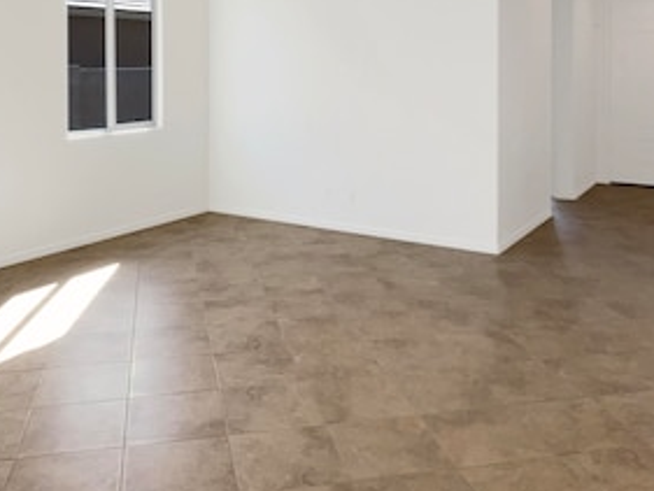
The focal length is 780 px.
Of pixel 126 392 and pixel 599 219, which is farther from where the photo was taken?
pixel 599 219

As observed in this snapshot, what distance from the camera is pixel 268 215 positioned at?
7.79 meters

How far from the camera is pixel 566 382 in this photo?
3.87 m

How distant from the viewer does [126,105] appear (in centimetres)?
726

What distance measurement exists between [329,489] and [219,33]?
19.0 feet

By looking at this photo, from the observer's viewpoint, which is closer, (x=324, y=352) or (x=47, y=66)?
(x=324, y=352)

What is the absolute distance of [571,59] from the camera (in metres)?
9.01

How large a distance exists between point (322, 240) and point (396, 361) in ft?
9.49

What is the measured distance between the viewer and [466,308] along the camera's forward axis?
5.05 meters

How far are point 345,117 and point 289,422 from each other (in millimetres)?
4132

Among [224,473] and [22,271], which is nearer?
[224,473]

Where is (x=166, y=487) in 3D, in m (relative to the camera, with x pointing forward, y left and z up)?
(2.91, 0.59, -0.89)

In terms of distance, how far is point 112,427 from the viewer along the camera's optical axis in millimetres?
3396

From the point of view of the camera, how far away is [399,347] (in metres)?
4.35

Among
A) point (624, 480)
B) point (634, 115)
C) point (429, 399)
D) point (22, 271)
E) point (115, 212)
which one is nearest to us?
point (624, 480)

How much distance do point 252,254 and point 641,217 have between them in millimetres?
4119

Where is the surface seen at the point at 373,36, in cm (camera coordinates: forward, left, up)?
(677, -40, 184)

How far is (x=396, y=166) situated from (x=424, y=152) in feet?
1.00

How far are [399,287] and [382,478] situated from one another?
2618 millimetres

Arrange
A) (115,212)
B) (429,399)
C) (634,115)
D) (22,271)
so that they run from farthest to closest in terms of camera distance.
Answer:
1. (634,115)
2. (115,212)
3. (22,271)
4. (429,399)

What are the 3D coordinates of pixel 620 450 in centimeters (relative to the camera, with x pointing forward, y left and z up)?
(319, -116, -81)

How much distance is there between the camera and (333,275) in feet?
19.1

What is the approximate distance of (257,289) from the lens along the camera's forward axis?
5.45 meters
